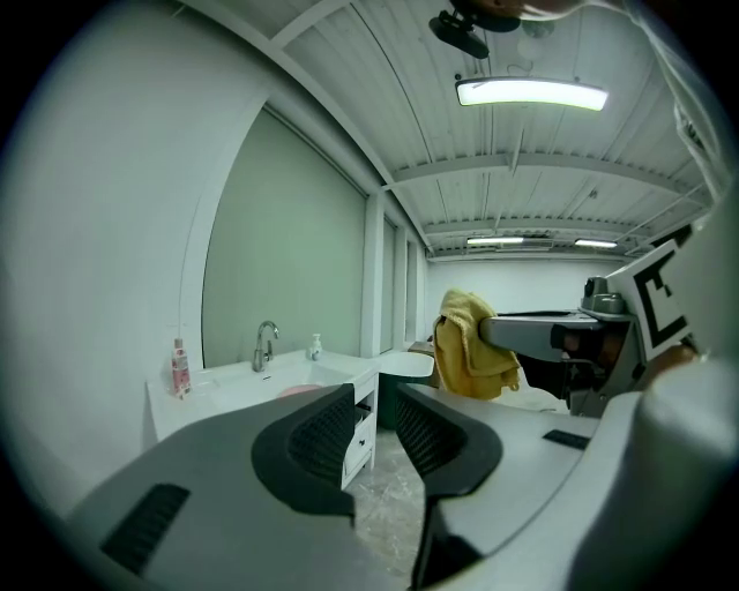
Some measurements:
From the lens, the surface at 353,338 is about 1843 mm away.
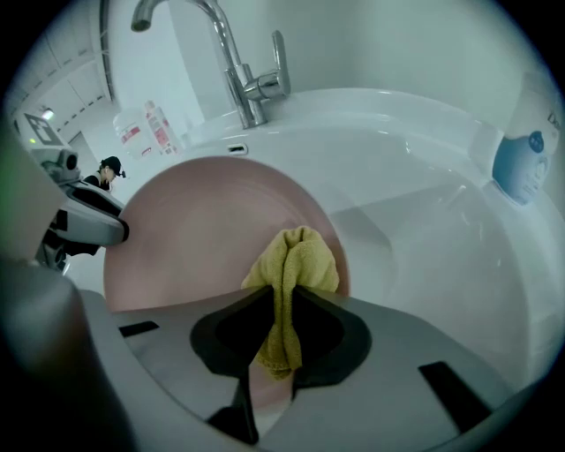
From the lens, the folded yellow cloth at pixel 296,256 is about 106 mm away.
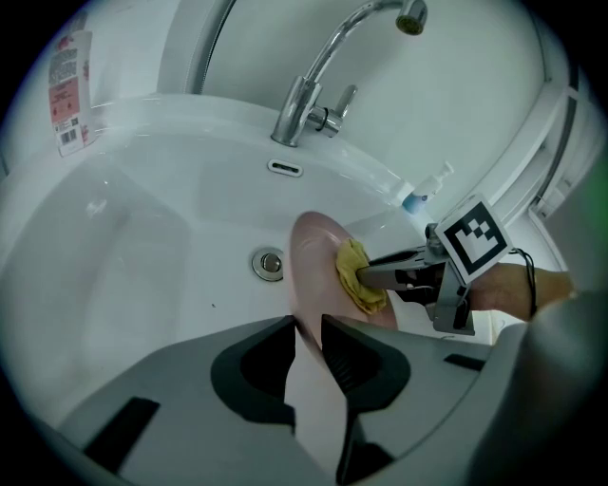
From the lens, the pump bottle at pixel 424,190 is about 295 mm away.
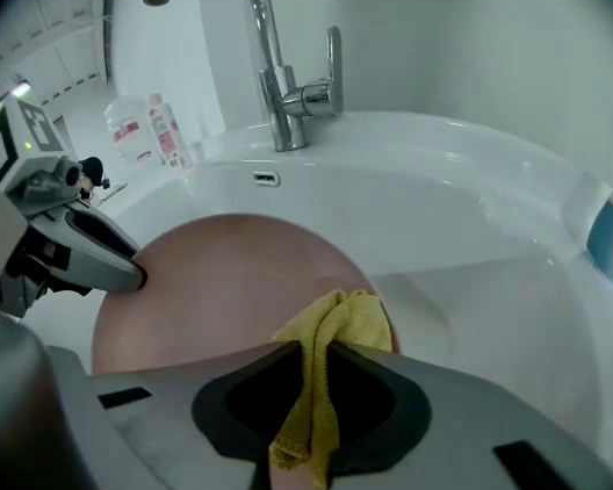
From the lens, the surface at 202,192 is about 349 mm away.
